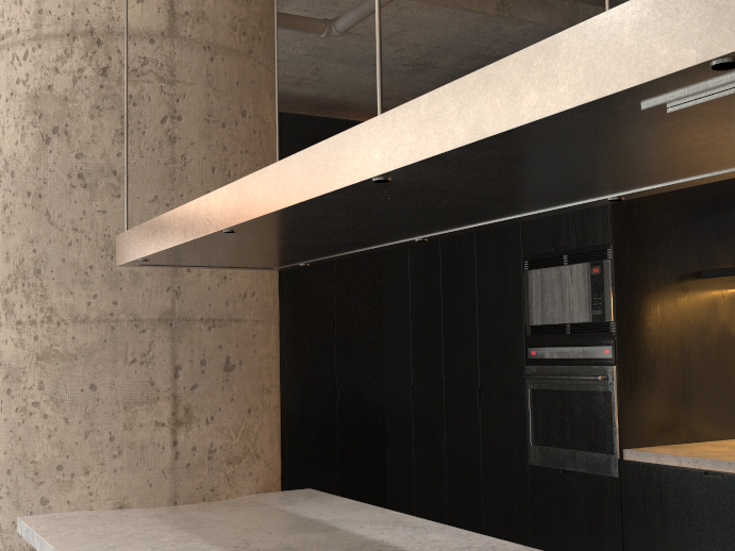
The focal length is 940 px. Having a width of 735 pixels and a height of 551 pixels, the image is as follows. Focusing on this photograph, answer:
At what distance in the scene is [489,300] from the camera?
212 inches

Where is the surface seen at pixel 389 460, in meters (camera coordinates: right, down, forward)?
(0.15, 1.24, 6.30)

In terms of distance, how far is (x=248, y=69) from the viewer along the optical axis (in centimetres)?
338

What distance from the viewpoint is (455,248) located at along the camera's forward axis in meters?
5.69

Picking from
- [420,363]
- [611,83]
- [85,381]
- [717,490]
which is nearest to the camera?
[611,83]

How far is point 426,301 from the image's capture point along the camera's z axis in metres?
5.96

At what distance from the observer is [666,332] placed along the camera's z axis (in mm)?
4685

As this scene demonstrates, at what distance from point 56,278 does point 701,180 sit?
2187 mm

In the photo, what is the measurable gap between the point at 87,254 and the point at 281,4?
212 cm

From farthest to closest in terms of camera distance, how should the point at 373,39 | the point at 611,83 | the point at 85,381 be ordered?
the point at 373,39 > the point at 85,381 > the point at 611,83

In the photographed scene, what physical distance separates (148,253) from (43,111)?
0.95 meters

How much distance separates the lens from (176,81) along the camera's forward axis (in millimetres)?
3166

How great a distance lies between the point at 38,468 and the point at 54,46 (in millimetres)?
1387

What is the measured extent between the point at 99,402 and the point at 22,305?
0.43 metres

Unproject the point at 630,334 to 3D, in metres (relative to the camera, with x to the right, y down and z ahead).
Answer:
(1.27, 0.29, 4.56)

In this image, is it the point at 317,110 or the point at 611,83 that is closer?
the point at 611,83

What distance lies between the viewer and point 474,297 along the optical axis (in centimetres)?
551

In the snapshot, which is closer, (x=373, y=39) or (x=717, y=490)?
(x=717, y=490)

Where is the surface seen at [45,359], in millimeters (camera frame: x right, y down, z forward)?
(-1046, 271, 3052)

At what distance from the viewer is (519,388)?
16.8ft

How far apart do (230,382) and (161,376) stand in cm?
25

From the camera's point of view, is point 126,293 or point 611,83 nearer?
point 611,83

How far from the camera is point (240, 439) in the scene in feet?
10.6
